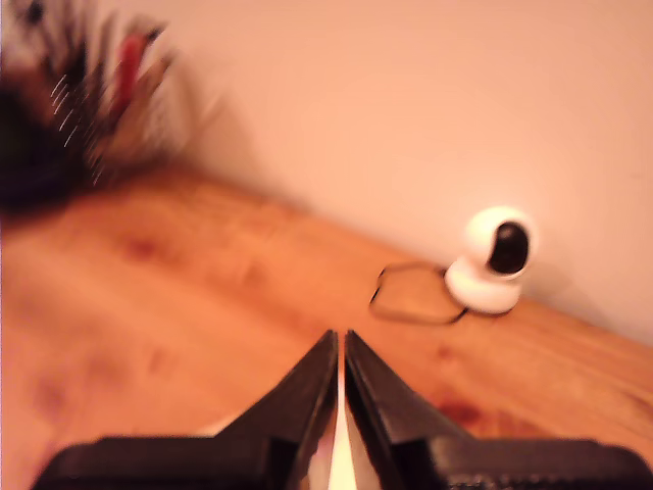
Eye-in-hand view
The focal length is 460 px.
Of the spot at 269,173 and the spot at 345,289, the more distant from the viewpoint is the spot at 269,173.
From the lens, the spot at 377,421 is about 0.084 metres away.
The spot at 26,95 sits 0.641 metres from the camera.
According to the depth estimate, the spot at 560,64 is 0.440 metres from the camera.
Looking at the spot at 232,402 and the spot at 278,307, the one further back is the spot at 278,307.
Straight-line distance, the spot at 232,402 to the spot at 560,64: 0.431 metres.
